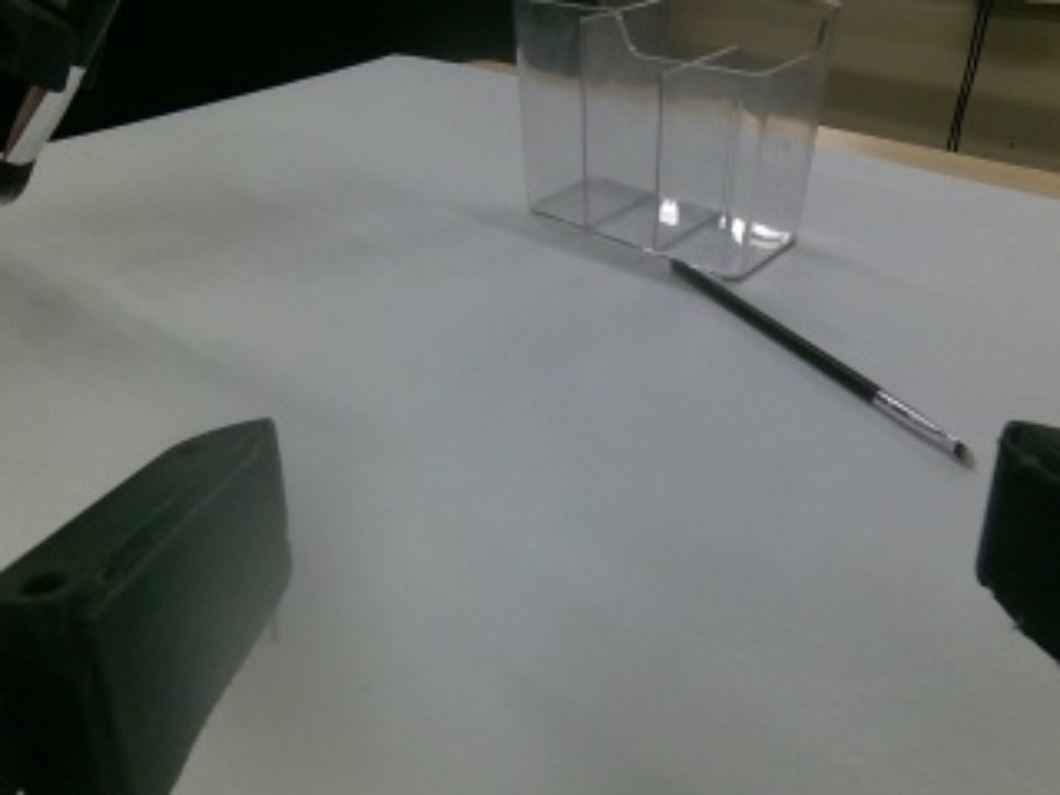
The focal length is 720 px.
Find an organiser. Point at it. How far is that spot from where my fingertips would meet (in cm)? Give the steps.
Where the fingertips would meet: at (621, 450), depth ≈ 11.2 cm
Organiser: at (670, 87), depth ≈ 27.7 cm
Forward = object depth − fingertip depth = 27.7 − 11.2 = 16.5 cm
Right of the fingertips ≈ 3.2 cm
Down from the fingertips ≈ -12.8 cm
Straight-line distance = √(forward² + right² + down²) = √(16.5² + 3.2² + (-12.8)²) = 21.1 cm
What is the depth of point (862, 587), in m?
0.183
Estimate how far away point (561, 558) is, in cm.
19.4
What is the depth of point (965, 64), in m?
1.256
